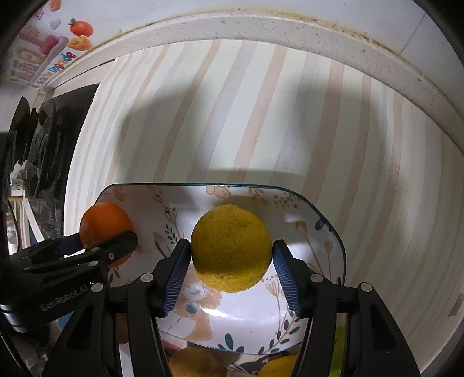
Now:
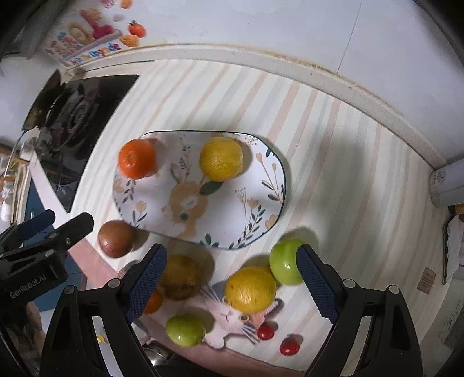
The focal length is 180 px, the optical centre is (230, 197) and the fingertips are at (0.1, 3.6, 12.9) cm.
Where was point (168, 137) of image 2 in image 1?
[139, 193]
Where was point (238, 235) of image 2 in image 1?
[270, 335]
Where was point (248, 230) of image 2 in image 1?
[283, 330]
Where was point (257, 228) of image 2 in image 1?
[296, 330]
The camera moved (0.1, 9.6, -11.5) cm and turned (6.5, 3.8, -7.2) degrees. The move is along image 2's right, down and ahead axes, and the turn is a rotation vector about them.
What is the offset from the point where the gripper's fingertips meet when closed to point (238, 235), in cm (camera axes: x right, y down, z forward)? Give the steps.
Same point in image 1: (270, 335)
Lens distortion: too large to triangulate
Depth: about 22.8 cm
Right of the camera = (x - centre x) * depth / focal length = (238 - 230) * 22.8 / 180 = 1.0 cm
Down from the camera = (y - centre y) * depth / focal length = (235 - 197) * 22.8 / 180 = 4.8 cm
Offset = (right, down, depth) - fingertips = (1.0, 4.8, 22.8) - (0.1, 3.6, 12.9) = (0.9, 1.2, 9.9) cm
Would the fingertips close on that exact spot? no
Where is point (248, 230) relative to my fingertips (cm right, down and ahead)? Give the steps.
Same point in image 1: (283, 330)
Lens distortion: too large to triangulate
Depth: about 22.7 cm
Right of the camera: about 2.2 cm
Down from the camera: about 4.3 cm
Offset = (right, down, depth) - fingertips = (2.2, 4.3, 22.7) - (0.1, 3.6, 12.9) = (2.1, 0.7, 9.8) cm
Would the fingertips close on that exact spot? no
